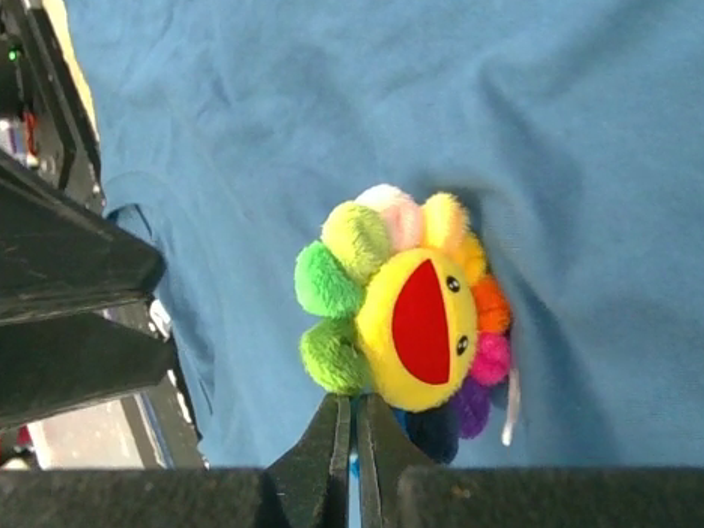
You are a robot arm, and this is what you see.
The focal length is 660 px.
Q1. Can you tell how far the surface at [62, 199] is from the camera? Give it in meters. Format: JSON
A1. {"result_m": 0.152}

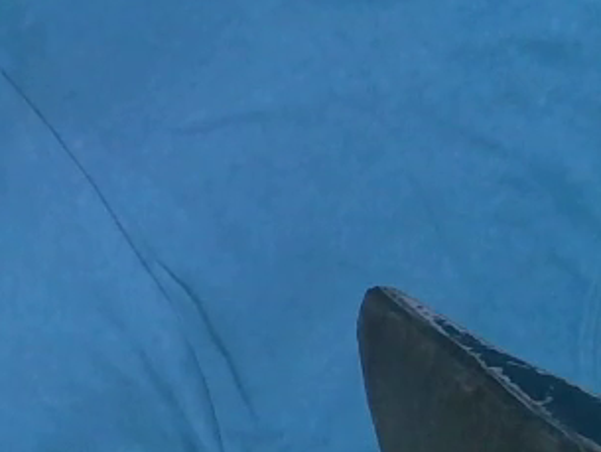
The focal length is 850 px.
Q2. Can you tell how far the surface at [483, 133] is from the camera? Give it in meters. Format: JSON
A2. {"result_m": 0.307}

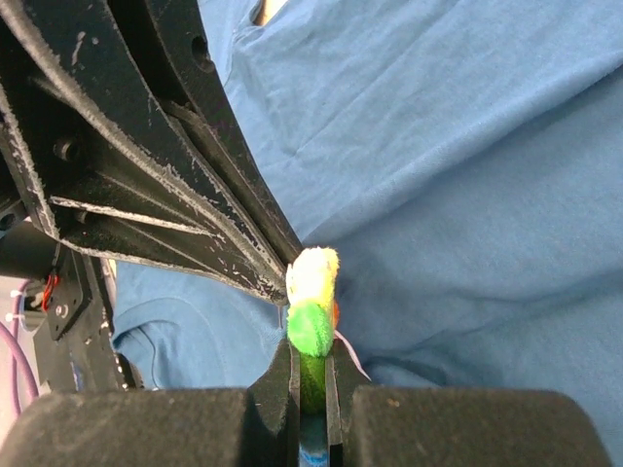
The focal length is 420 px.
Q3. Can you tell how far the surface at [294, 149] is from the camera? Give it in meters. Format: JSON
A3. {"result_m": 0.285}

